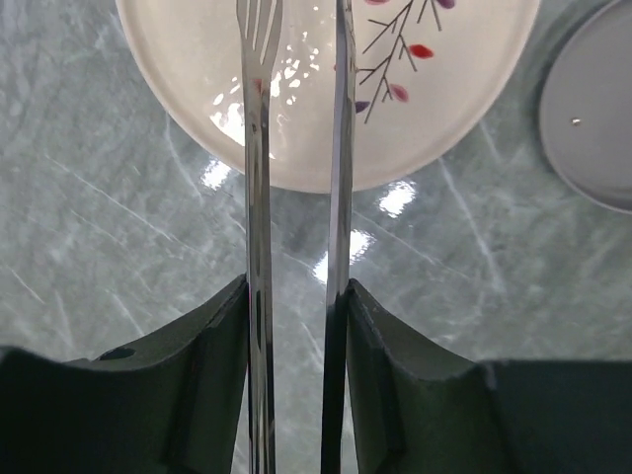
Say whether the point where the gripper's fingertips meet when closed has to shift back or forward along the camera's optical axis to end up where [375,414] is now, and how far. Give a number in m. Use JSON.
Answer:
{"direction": "back", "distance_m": 0.075}

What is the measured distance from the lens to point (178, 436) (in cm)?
6.8

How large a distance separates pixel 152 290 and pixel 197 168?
92mm

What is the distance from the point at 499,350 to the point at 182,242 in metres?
0.230

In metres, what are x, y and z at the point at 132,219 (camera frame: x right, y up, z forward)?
(-0.116, 0.013, 0.244)

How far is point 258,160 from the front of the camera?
141 mm

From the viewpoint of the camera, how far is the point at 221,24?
0.199 metres

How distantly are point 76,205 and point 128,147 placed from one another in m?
0.053

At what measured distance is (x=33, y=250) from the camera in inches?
9.96

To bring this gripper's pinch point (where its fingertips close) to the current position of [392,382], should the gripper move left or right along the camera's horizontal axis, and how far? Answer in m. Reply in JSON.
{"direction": "right", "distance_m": 0.018}

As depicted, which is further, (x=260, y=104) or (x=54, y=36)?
(x=54, y=36)

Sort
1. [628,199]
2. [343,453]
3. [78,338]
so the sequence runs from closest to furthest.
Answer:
[628,199] → [78,338] → [343,453]

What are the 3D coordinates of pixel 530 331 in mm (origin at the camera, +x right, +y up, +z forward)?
(150, -64, 265)

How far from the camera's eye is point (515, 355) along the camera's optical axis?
0.894 feet

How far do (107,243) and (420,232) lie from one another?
0.202 meters

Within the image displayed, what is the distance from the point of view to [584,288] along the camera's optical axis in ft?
0.833

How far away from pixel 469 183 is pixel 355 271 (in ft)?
0.290

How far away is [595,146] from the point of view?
0.224 m

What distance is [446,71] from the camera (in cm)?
20.5

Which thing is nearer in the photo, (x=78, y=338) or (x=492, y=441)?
(x=492, y=441)

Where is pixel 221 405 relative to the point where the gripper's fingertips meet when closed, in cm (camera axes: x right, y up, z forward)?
(-1.8, -2.5, -5.1)

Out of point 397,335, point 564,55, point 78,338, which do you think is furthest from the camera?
point 78,338

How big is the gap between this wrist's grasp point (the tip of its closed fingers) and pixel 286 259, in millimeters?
103

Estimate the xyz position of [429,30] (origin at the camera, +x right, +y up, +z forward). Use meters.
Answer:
(0.059, 0.108, 0.198)

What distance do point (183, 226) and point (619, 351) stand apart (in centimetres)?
31.2

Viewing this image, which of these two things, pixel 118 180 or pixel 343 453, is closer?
pixel 118 180

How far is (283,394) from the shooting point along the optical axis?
0.288 meters
